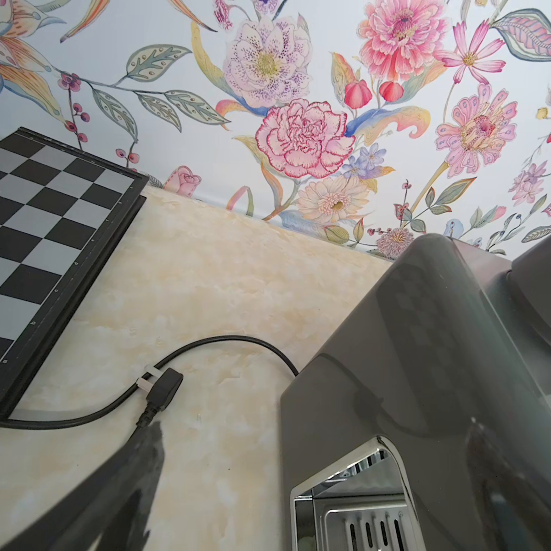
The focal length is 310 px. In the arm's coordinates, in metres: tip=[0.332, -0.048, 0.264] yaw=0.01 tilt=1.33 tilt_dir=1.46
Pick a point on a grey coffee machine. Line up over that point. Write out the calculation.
Grey coffee machine: pixel (502, 446)
Going straight down, the gripper lands: below the image
Error right in the image ~ 0.040 m
Error up in the image ~ -0.004 m
Image right, in the arm's axes = (cos(yaw), sin(yaw)) = (cos(0.01), sin(0.01)) = (1.000, 0.010)
Image up, in the arm's axes = (-sin(yaw), cos(yaw)) = (-0.010, 1.000)
Move = error right * image right + error up * image up = 0.040 * (1.000, 0.010) + (-0.004) * (-0.010, 1.000) = (0.040, -0.004) m
New position = tip + move = (0.332, -0.048) + (0.040, -0.004) = (0.372, -0.052) m
Length of the move = sqrt(0.040**2 + (-0.004)**2) = 0.040 m
Already lined up (within 0.02 m)? 0.040 >= 0.02, so no
